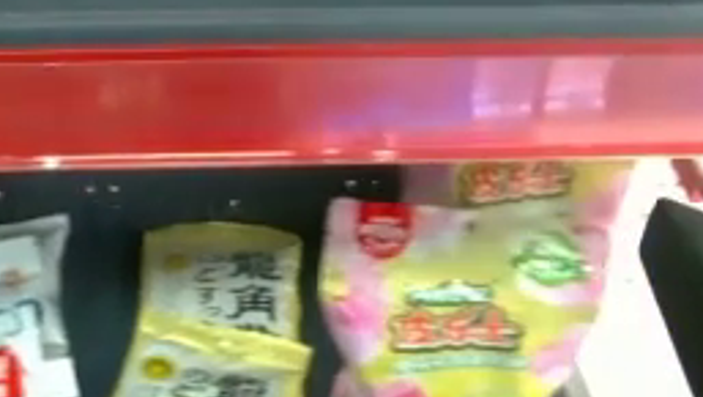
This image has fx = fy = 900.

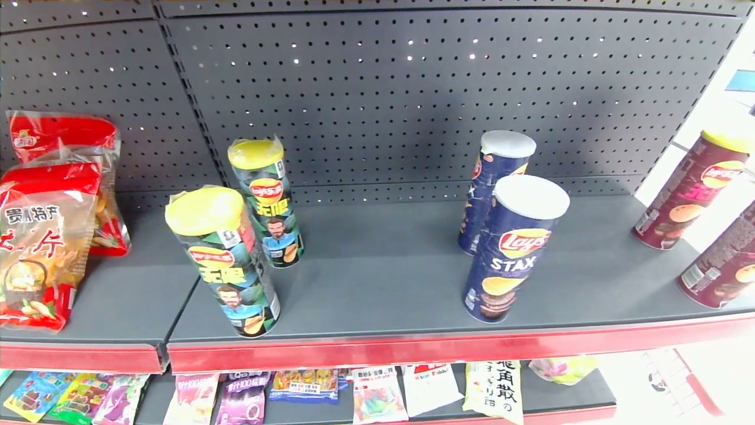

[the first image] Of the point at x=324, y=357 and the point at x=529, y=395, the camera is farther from the point at x=324, y=357.
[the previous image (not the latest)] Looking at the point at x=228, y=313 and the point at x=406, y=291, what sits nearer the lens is the point at x=406, y=291.
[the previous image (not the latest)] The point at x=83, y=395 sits 64.0 centimetres from the camera.
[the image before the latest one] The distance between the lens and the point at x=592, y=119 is 31.7 centimetres.
